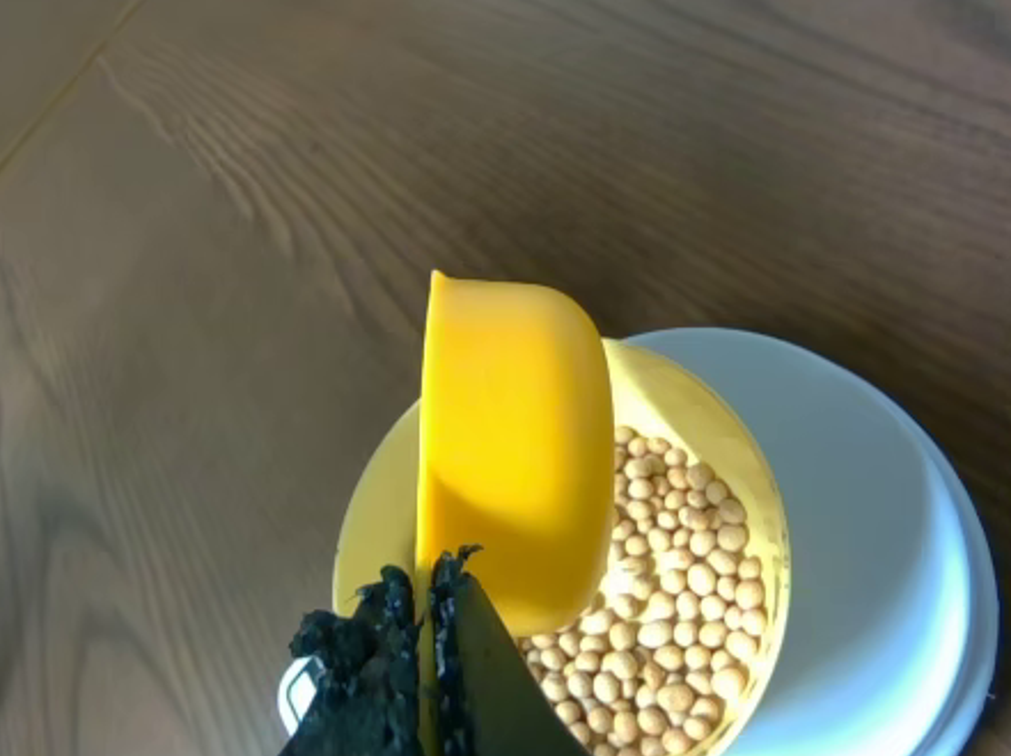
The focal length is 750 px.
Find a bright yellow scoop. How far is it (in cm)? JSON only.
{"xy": [516, 386], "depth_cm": 11.0}
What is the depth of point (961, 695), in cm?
17.1
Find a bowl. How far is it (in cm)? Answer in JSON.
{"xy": [665, 404], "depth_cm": 19.8}
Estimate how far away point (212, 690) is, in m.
0.327
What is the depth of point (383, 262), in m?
0.387
